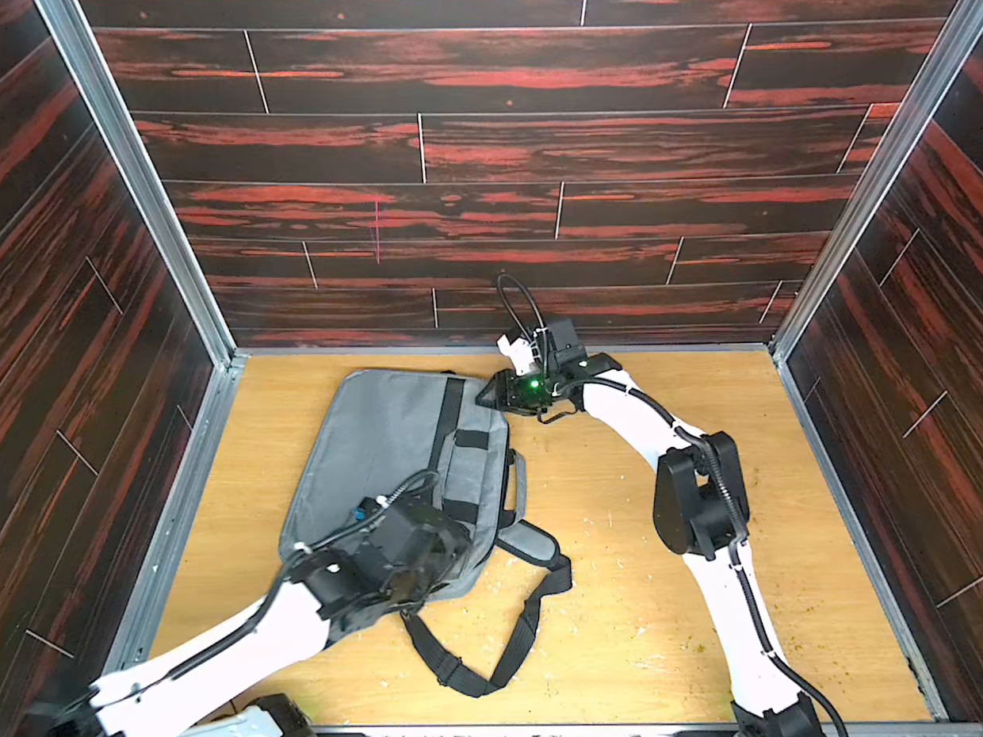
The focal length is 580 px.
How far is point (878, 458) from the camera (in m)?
0.966
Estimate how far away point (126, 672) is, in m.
0.451
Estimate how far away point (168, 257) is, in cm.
104.1
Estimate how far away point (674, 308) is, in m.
1.173
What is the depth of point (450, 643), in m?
0.858
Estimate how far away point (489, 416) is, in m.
1.028
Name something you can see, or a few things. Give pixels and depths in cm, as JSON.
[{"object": "grey zippered laptop bag", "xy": [354, 430], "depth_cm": 103.2}]
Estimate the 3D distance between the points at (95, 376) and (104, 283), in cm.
14.1
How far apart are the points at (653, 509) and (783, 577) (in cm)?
37.3
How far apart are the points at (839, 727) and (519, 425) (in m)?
0.640
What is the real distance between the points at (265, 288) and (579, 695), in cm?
90.1
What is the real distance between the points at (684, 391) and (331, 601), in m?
0.847
